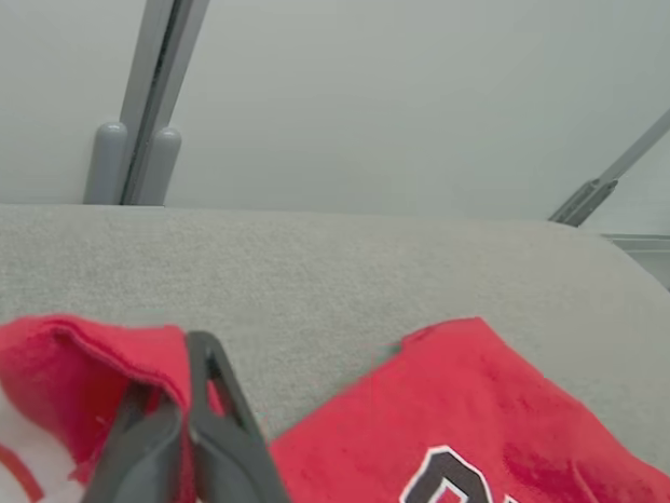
From the lens, the point at 214,221 is about 15.2 inches away.
Out of the point at 346,408 and the point at 500,118, the one further from the camera is the point at 500,118.
The direct distance between the point at 500,118 and the point at 346,408 works out to 31.1 inches.
Looking at the point at 377,262 and the point at 644,41, the one further back is the point at 644,41.
The point at 562,260 is at a depth of 23.0 inches.
Relative to the camera, the point at 548,444 sits at a depth of 11.8 inches.
From the point at 562,260 to the point at 548,444 it is 12.5 inches.
